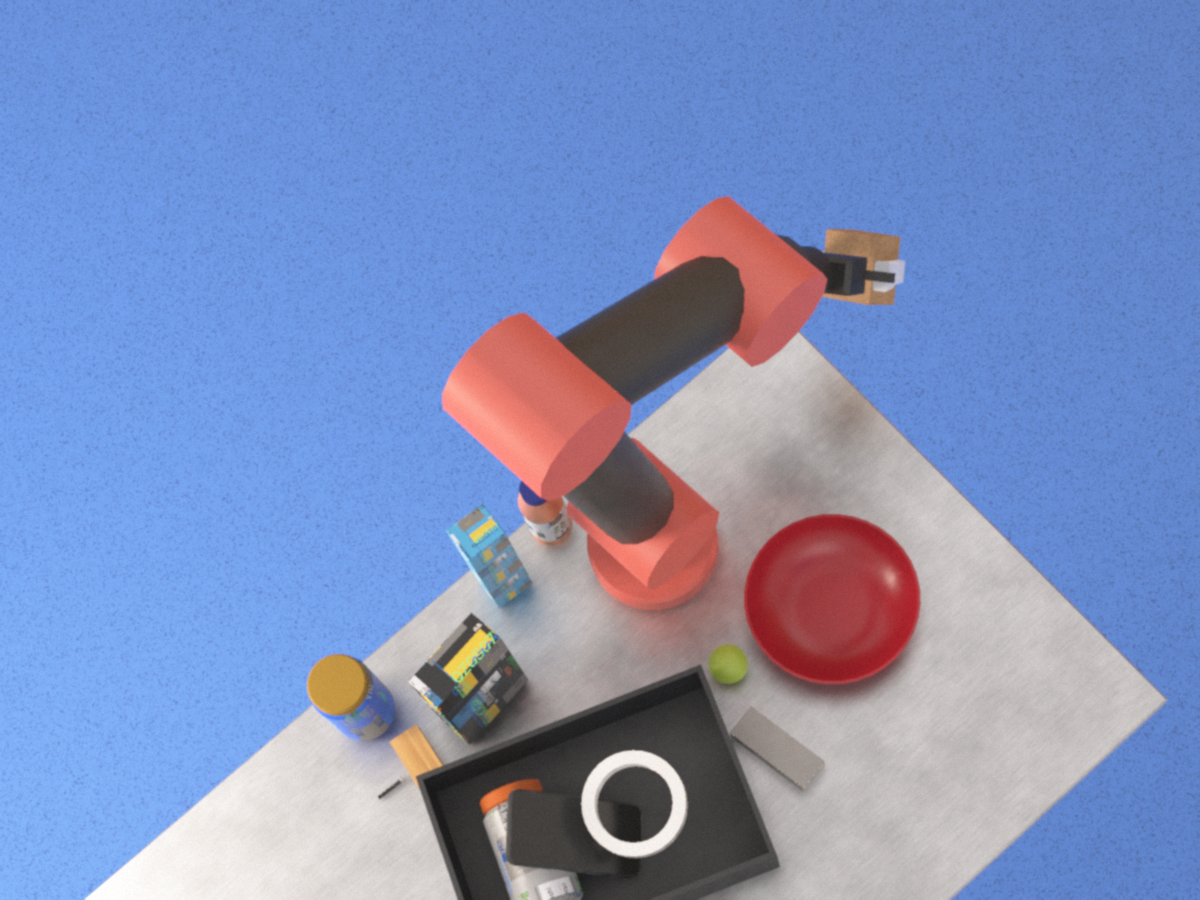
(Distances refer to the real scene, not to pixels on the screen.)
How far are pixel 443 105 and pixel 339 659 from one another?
55.07 inches

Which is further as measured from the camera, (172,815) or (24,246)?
(24,246)

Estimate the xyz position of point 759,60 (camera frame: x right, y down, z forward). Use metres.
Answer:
(0.240, -0.586, 3.266)

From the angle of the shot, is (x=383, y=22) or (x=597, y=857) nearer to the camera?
(x=597, y=857)

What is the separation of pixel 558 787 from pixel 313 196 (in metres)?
1.378

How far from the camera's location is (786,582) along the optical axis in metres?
2.208

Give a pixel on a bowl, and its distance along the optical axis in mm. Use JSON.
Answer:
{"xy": [832, 599], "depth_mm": 2201}

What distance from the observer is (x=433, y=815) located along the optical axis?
2.105 m

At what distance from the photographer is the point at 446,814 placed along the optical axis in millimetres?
2177

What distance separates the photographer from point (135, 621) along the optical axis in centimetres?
309.4

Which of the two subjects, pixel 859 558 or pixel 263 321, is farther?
pixel 263 321

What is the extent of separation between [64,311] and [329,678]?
1352 mm

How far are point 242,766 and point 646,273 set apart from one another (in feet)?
3.936

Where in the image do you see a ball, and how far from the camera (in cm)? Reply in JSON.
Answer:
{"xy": [728, 663], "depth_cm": 215.6}

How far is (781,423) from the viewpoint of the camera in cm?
227.2

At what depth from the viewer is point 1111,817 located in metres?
2.848

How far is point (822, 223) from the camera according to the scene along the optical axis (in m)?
3.168

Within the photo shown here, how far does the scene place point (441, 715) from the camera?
82.73 inches

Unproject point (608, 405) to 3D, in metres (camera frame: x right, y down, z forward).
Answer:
(0.007, -0.034, 1.662)
